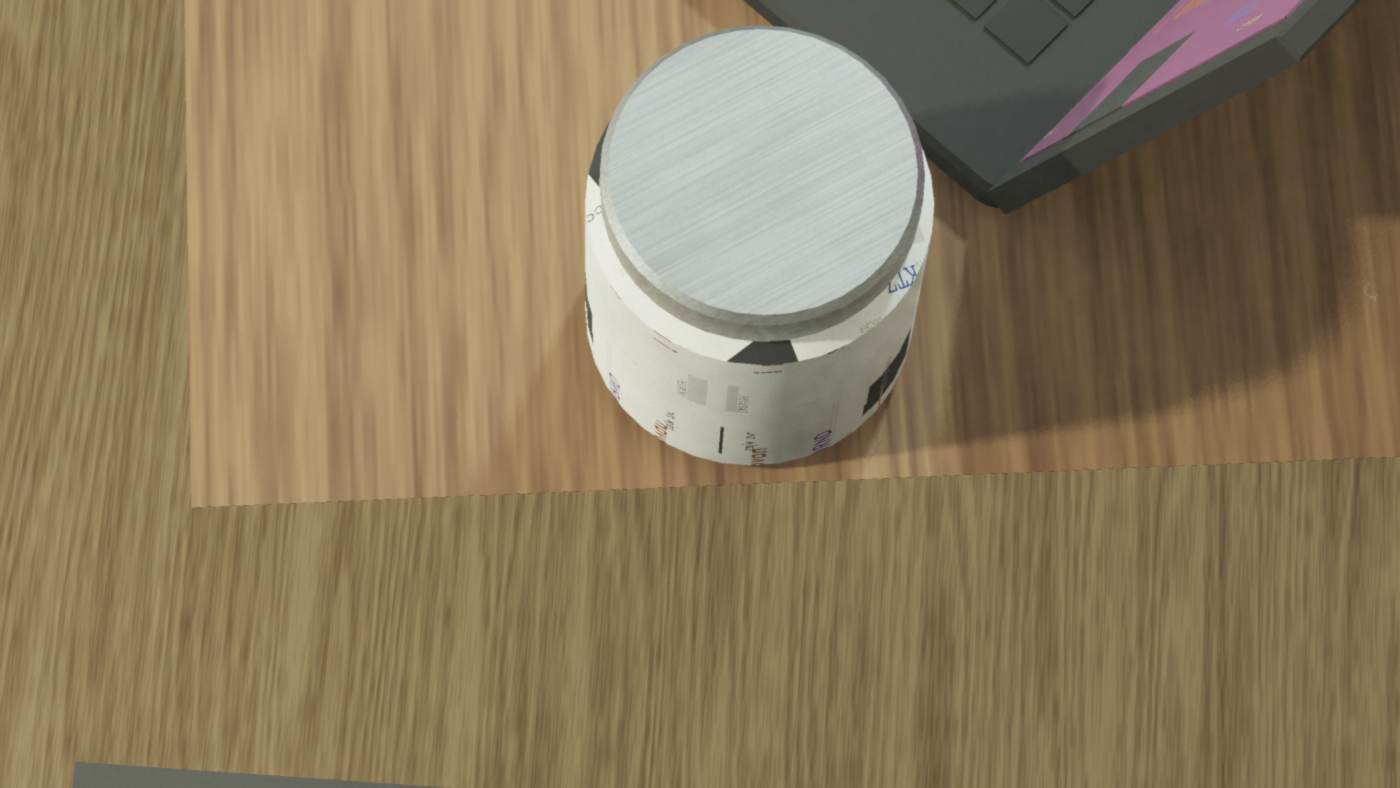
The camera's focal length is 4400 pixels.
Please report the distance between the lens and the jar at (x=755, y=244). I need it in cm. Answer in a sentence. That's 106cm.
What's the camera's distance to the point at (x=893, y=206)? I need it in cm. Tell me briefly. 107cm, roughly.
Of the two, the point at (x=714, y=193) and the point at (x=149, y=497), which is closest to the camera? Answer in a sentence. It looks like the point at (x=714, y=193) is nearer.
